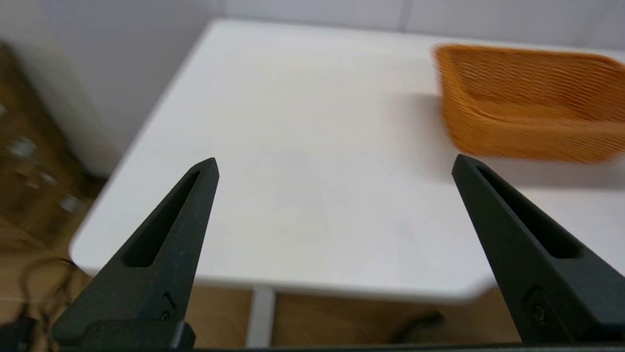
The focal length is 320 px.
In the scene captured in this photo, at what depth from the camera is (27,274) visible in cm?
102.1

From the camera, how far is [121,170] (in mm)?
376

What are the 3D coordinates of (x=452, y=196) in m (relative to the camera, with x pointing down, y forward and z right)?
(0.020, 0.395, 0.170)

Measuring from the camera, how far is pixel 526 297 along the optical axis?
3.24 inches

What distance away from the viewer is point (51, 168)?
1055 millimetres

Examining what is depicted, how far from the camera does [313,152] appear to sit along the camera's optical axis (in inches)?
16.85

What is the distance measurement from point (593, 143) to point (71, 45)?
1052mm

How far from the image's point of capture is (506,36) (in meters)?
0.699

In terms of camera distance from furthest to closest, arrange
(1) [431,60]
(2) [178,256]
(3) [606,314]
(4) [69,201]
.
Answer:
(4) [69,201]
(1) [431,60]
(2) [178,256]
(3) [606,314]

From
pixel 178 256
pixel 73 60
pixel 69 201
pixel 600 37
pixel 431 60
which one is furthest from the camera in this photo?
pixel 69 201

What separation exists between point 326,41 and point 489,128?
39.6 cm

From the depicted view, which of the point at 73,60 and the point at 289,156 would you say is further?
the point at 73,60

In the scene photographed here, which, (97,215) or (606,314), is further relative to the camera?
(97,215)

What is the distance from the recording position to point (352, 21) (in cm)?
68.3

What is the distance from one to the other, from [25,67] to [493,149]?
1.208 metres

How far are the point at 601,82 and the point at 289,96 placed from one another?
48.9cm

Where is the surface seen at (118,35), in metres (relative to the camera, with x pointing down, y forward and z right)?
(-0.338, 0.732, -0.466)

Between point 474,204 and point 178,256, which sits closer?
point 178,256

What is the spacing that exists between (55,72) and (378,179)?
1.019 meters

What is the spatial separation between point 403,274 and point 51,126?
48.74 inches

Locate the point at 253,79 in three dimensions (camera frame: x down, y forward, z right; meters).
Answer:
(-0.169, 0.531, -0.107)

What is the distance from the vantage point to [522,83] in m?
0.510

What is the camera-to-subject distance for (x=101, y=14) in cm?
69.6
